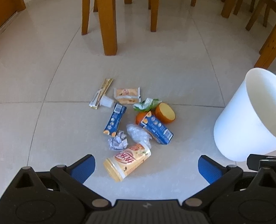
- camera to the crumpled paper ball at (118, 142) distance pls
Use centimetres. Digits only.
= 48.1
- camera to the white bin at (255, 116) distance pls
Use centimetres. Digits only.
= 27.3
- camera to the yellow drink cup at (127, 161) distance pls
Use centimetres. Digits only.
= 41.4
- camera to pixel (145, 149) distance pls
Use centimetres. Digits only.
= 44.8
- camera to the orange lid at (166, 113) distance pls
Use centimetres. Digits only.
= 51.5
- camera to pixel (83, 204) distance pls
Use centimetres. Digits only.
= 5.9
